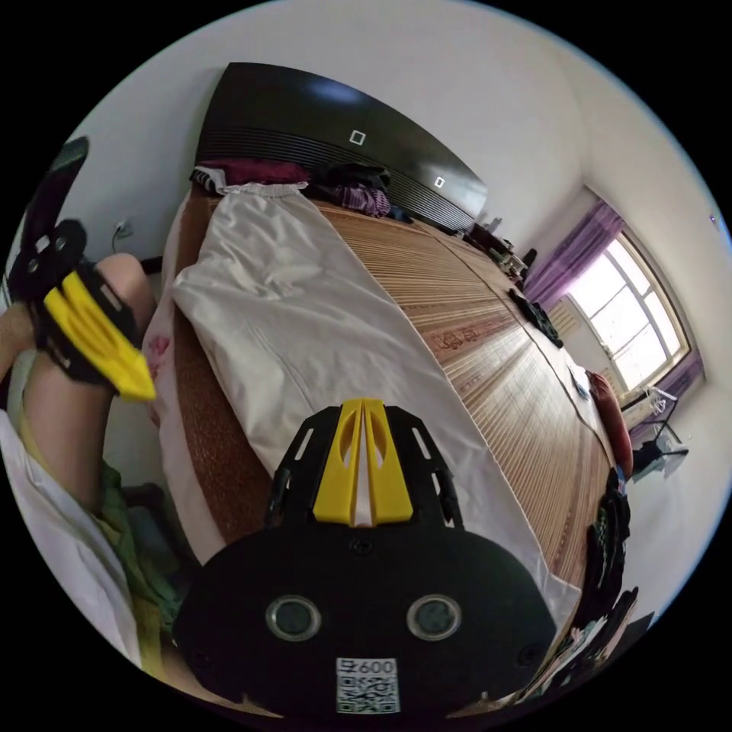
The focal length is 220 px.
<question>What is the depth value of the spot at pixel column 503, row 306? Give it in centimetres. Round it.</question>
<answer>94</answer>
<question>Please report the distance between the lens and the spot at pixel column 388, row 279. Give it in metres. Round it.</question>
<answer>0.57</answer>
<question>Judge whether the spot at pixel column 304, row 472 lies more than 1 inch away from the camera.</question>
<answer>Yes.</answer>
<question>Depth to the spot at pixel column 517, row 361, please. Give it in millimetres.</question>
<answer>656</answer>
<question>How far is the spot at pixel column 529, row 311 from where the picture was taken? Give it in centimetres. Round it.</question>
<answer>112</answer>
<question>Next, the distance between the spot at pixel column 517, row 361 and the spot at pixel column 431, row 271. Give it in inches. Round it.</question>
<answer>18</answer>
